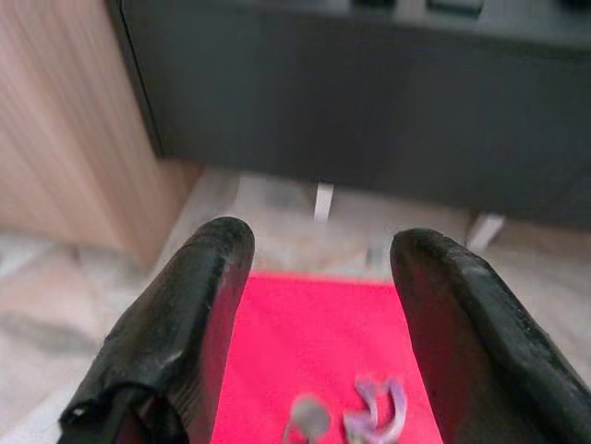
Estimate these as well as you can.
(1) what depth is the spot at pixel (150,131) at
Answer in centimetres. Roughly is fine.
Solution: 73 centimeters.
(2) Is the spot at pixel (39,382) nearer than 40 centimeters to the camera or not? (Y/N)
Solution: N.
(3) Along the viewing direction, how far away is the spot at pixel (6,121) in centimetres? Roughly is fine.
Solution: 53 centimeters.
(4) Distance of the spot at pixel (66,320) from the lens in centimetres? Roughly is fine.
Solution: 78 centimeters.
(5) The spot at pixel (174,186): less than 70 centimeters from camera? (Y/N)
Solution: N.
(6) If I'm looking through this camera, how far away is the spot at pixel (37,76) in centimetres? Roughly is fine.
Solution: 47 centimeters.
